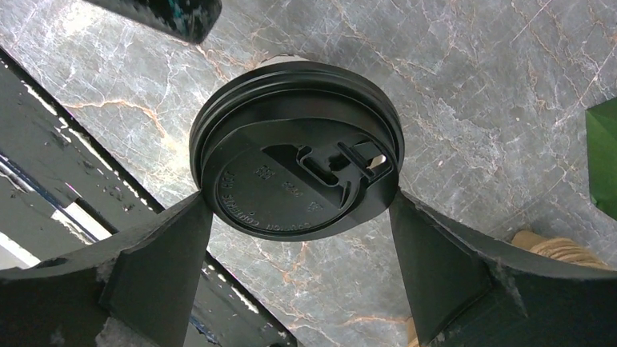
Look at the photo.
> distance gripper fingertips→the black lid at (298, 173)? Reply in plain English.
Looks like 0.024m.
